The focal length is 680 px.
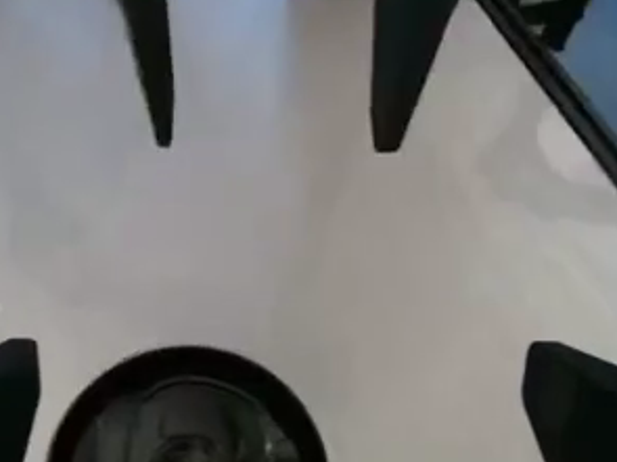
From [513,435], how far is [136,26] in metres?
0.233

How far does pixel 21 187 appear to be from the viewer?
13.34 inches

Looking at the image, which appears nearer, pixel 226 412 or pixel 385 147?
pixel 226 412

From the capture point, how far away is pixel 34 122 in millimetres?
365

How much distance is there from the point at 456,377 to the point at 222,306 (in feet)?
0.364

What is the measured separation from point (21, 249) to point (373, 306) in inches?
6.84

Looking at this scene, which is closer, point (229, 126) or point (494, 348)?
point (494, 348)

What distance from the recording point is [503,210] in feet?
1.245

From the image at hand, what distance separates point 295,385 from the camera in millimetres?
301

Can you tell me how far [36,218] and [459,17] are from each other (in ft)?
0.991

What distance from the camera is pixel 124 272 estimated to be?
320 millimetres

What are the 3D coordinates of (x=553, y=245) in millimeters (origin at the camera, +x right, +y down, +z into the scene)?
(123, 8, 370)

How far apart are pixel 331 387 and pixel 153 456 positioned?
187 millimetres

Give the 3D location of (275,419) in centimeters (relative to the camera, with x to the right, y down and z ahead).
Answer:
(-0.7, 3.6, 13.0)

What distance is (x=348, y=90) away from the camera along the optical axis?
415 millimetres

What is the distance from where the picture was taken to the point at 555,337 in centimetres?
33.9

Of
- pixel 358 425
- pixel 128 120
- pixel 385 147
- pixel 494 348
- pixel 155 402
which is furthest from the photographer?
pixel 128 120

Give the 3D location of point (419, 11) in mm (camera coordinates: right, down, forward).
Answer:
(30, -61, 199)

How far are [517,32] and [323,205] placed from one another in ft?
0.654

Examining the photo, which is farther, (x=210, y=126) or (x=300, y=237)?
(x=210, y=126)

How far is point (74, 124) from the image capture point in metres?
0.369

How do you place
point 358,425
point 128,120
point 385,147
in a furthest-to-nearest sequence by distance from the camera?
point 128,120, point 358,425, point 385,147

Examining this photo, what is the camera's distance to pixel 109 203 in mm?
342
